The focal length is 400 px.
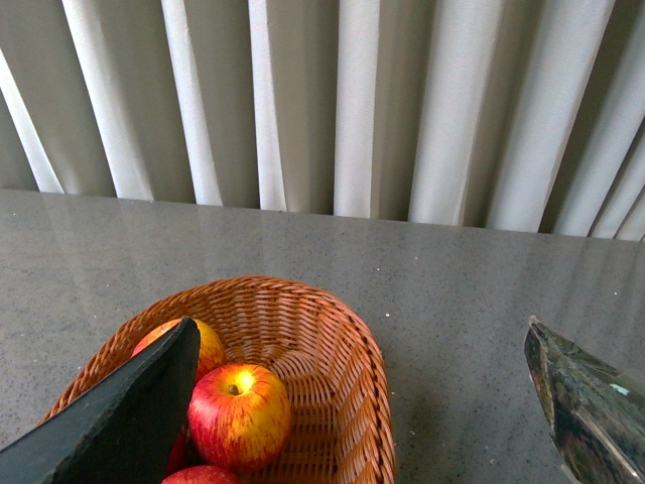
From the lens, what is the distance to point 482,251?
60.1 cm

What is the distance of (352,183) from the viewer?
64.9 centimetres

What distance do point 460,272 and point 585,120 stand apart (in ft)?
0.934

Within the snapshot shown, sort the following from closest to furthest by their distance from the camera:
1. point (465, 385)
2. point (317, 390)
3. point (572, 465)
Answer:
point (572, 465) < point (317, 390) < point (465, 385)

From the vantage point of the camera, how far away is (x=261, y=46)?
0.532 metres

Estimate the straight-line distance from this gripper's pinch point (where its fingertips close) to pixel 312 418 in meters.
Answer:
0.259

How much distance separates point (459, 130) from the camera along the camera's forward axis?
0.575m

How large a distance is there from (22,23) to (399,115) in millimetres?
571

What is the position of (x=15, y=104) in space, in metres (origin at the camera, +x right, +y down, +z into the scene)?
(-0.493, -0.230, 0.641)

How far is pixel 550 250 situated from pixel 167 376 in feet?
2.124

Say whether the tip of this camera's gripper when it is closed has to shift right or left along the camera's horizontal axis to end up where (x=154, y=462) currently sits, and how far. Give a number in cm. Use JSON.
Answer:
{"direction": "left", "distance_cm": 4.3}

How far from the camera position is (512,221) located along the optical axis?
653mm

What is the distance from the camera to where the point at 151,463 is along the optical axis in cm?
7.9

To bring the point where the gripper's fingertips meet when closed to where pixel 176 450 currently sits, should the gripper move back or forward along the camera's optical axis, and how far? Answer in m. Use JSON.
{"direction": "forward", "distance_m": 0.164}

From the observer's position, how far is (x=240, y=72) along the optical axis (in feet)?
1.987

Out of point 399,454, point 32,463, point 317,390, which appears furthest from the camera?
point 317,390

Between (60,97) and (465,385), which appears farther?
(60,97)

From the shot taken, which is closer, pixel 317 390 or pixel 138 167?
pixel 317 390

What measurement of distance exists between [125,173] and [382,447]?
0.646 meters

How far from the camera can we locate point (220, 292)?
399 mm

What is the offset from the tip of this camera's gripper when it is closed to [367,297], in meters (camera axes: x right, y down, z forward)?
(0.047, 0.041, 0.397)

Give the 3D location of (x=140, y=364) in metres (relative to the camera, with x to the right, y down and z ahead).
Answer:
(-0.036, 0.023, 0.079)

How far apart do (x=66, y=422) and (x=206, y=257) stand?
1.726ft

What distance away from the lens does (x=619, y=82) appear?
52.8cm

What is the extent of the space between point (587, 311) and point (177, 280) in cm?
51.4

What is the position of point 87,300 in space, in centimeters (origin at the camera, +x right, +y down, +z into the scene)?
(-28.8, 6.6, 48.9)

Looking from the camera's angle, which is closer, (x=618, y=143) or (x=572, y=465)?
(x=572, y=465)
